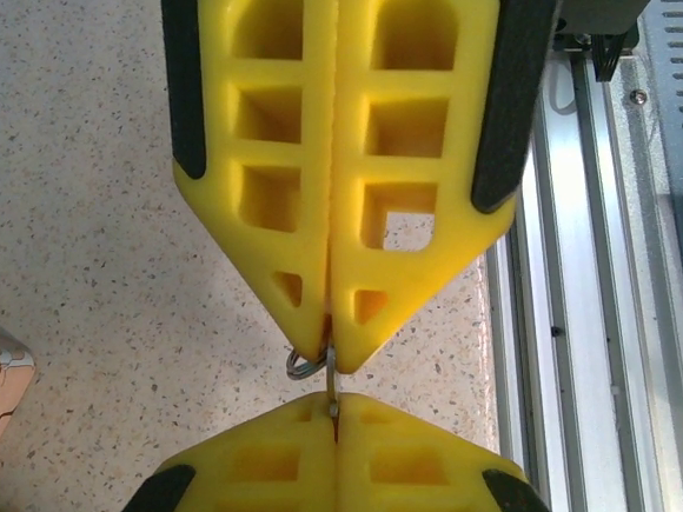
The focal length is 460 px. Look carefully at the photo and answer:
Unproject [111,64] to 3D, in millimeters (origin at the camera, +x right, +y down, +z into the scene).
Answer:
(-149, -124, 290)

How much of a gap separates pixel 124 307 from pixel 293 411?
214 mm

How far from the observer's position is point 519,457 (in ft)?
0.81

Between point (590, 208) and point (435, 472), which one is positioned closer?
point (435, 472)

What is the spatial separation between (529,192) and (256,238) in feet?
0.80

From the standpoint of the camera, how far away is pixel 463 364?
25.6 cm

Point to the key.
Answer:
(331, 384)

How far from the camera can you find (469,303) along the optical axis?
26.2 centimetres

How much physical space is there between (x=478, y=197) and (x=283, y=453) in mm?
48

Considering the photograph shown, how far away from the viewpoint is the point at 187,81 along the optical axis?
0.07 metres

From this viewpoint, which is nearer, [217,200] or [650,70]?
[217,200]

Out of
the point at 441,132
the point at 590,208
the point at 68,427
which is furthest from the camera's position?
the point at 590,208

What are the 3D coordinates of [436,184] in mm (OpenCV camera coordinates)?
(13, -10, 62)

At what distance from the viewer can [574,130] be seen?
282 mm

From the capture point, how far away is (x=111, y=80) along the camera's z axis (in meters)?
0.29

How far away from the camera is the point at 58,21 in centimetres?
29.6

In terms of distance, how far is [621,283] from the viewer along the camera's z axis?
266 millimetres

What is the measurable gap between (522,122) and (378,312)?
33 millimetres
